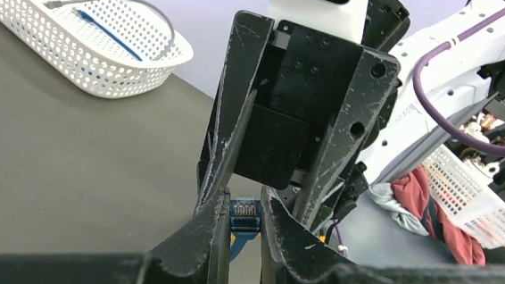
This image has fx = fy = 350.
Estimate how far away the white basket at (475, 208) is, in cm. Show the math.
Real size ≈ 10.9 cm
Edge pixels: (452, 222), (487, 185)
Apparent size = √((487 − 452)² + (222 − 185)²) = 51 px
Depth = focal length × real size ÷ apparent size = 350 × 10.9 ÷ 51 = 74.8 cm
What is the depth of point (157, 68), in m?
0.524
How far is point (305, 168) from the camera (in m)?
0.225
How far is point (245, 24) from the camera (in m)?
0.188
